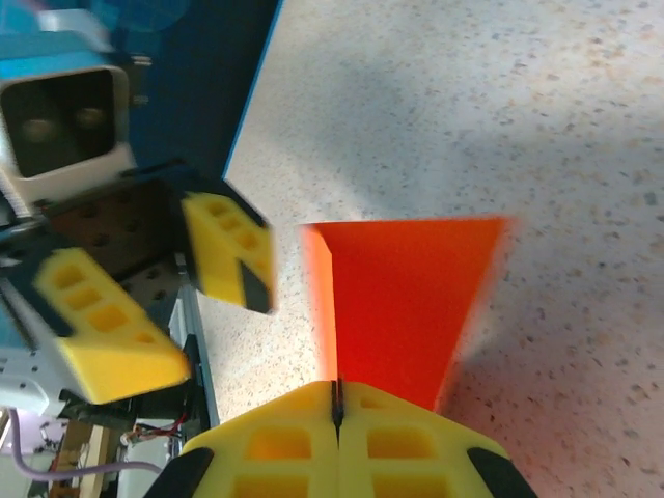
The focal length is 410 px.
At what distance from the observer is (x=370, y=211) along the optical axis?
271mm

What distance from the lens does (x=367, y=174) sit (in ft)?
0.933

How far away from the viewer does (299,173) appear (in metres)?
0.396

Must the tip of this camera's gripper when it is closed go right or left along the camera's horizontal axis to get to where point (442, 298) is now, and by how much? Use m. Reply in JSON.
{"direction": "right", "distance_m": 0.039}

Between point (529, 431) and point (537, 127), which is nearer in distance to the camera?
point (529, 431)

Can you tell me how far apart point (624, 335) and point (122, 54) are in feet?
0.657

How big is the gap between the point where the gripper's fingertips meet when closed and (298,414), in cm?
2.2

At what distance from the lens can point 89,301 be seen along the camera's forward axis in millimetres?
146

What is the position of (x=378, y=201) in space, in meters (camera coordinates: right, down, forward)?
(0.029, -0.033, 0.265)

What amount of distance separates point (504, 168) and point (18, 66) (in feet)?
0.614

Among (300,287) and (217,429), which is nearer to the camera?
(217,429)

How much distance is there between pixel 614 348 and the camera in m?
0.129

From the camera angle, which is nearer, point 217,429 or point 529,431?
point 217,429

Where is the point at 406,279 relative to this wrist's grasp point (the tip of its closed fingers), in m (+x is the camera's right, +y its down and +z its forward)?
(0.025, -0.025, 0.054)

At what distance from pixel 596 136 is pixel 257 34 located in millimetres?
666

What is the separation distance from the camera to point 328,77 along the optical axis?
1.271 ft

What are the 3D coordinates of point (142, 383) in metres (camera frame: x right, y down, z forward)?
(-0.068, 0.046, 0.143)

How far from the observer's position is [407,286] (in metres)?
0.148

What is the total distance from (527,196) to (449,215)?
4.4cm

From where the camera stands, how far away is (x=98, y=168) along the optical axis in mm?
179

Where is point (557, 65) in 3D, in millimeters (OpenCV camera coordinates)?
(95, -79, 170)

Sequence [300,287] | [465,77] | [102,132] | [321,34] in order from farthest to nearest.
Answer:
[321,34] > [300,287] > [465,77] > [102,132]

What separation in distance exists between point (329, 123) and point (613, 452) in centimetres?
30.9

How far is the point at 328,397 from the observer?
0.263 ft

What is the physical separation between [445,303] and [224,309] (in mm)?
407

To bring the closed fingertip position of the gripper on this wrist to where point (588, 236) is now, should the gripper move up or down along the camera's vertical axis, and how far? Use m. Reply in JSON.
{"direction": "up", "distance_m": 0.041}

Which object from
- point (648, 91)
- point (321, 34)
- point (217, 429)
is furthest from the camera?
point (321, 34)
